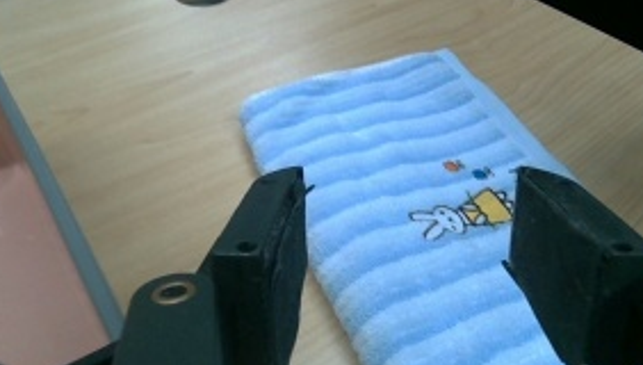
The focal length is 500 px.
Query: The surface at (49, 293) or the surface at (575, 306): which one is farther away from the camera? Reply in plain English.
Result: Of the two, the surface at (49, 293) and the surface at (575, 306), the farther is the surface at (49, 293).
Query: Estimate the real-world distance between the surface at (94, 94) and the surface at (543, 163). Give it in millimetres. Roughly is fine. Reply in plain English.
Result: The 3D distance between the surface at (94, 94) and the surface at (543, 163) comes to 286 mm.
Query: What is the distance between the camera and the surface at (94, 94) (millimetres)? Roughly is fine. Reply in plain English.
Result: The depth of the surface at (94, 94) is 336 mm.
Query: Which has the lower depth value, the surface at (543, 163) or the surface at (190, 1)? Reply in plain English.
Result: For the surface at (543, 163) versus the surface at (190, 1), closer to the camera is the surface at (543, 163).
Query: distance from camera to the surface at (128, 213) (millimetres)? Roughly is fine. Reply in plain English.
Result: The camera depth at the surface at (128, 213) is 266 mm.
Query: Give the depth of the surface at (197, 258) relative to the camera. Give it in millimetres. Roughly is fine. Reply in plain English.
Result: In this image, the depth of the surface at (197, 258) is roughly 247 mm.
